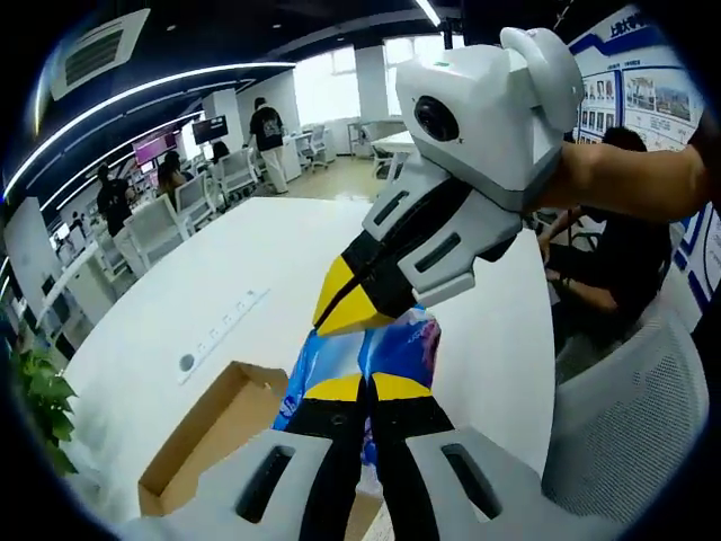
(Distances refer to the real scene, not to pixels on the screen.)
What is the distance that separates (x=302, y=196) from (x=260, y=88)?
419.2 centimetres

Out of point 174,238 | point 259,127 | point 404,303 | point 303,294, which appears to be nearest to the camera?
point 404,303

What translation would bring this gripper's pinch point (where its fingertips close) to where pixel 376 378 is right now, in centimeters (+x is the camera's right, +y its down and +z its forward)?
(0.6, 0.0, -2.3)

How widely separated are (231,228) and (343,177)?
127.38 inches

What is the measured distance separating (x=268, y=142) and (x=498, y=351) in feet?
11.697

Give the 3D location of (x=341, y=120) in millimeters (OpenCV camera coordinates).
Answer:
(-570, -3140, 4349)

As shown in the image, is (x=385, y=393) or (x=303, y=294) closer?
(x=385, y=393)

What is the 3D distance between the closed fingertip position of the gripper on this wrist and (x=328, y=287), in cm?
4.6

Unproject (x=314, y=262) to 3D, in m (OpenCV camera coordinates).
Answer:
(-0.125, -0.014, 0.544)

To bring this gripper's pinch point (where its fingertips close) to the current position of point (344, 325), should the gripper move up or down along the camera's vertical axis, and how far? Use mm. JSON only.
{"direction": "up", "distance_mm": 20}

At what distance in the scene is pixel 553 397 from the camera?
0.752 ft

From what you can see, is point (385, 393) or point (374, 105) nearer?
point (385, 393)

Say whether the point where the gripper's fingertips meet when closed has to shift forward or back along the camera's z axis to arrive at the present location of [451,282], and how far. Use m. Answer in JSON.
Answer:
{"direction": "back", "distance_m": 0.019}

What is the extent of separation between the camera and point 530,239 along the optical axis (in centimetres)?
53.8

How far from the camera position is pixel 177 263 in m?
0.629

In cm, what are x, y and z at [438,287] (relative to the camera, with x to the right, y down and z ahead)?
(3.2, 0.9, 10.7)

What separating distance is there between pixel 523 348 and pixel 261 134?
360.4cm

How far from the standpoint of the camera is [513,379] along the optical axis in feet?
0.894

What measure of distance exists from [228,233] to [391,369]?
81.9cm

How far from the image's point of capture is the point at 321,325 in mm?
136

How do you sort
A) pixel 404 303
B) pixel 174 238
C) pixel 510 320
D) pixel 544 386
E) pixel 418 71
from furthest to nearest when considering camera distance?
pixel 174 238
pixel 510 320
pixel 544 386
pixel 404 303
pixel 418 71

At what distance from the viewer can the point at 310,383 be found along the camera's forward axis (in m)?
0.123

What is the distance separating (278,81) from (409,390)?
21.465 feet

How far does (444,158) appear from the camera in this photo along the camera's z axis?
99 mm

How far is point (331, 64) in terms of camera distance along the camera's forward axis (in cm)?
372.3

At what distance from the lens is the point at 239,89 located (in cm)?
437.1
